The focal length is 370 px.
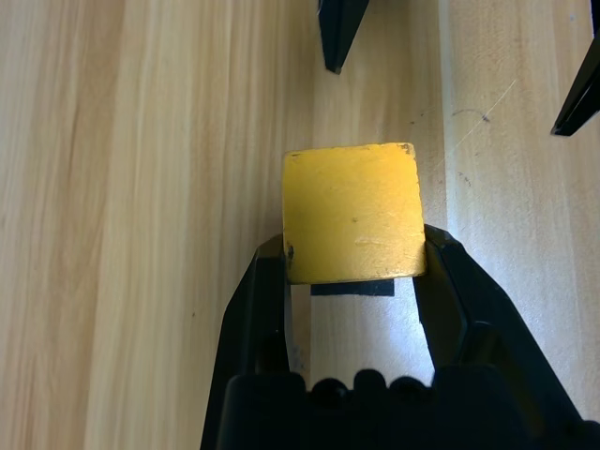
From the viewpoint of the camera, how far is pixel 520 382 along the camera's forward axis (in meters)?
0.07

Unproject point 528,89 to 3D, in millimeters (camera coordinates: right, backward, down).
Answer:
(145, -233, -88)

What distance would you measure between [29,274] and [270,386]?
10.18 inches

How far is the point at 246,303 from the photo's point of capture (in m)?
0.10

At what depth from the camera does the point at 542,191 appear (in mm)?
224

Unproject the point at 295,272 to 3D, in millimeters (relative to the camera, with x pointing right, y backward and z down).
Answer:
(-1, -111, 13)

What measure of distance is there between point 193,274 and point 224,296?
25 millimetres

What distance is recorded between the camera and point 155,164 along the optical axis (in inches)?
9.91

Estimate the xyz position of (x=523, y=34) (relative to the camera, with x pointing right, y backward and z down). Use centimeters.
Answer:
(14.5, -23.8, -12.5)

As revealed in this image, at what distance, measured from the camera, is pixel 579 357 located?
20.7 centimetres

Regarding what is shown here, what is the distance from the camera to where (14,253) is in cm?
25.1

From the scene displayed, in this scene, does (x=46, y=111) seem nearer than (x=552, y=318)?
No

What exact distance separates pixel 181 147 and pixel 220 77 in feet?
0.18

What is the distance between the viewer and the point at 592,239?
0.709 ft

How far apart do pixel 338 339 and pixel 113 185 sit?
0.595 ft

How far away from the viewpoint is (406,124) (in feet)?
0.78

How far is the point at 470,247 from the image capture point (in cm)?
22.4

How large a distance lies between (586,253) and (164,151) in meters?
0.27

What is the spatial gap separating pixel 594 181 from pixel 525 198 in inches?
1.63
